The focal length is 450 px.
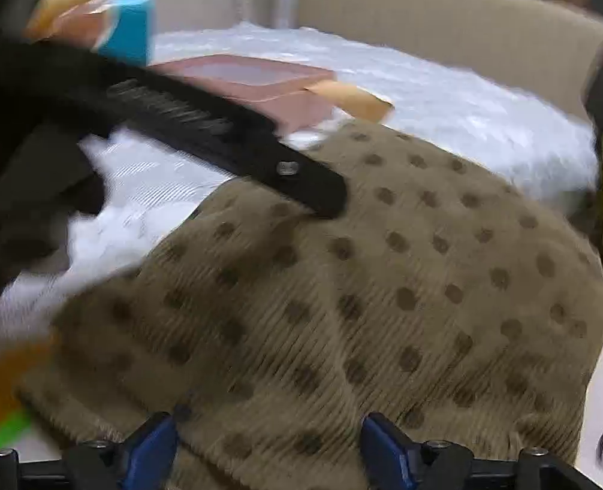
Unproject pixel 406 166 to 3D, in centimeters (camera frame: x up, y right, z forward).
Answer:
(4.0, 5.2, 21.8)

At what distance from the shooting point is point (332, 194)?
16.8 cm

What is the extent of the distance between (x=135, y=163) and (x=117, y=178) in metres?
0.037

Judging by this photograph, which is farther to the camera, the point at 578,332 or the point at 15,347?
the point at 15,347

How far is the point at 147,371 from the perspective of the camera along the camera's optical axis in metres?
0.148

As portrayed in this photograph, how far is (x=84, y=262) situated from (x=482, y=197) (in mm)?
238

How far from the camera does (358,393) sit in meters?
0.142

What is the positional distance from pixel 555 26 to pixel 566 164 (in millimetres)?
666

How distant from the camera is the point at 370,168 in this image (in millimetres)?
212

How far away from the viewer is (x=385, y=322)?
158 mm

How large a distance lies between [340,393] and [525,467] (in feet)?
0.238

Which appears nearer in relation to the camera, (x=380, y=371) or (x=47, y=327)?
(x=380, y=371)

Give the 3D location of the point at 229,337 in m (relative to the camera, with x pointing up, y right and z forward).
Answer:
(-0.032, -0.025, 0.152)

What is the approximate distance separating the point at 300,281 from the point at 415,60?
1.338 m

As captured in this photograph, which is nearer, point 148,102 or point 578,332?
point 148,102

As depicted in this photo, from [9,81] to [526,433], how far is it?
20.3 cm

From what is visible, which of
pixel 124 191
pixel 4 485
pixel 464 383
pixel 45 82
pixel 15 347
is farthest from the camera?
pixel 124 191

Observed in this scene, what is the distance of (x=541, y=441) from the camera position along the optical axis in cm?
12.7

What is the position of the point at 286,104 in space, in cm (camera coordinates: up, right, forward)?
(15.3, -1.5, 47.1)

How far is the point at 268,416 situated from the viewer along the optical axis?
0.133 meters

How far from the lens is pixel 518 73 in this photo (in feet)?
3.862

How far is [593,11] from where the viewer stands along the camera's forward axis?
119.0 cm

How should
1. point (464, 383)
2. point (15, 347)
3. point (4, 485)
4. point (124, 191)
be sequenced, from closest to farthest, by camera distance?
1. point (4, 485)
2. point (464, 383)
3. point (15, 347)
4. point (124, 191)
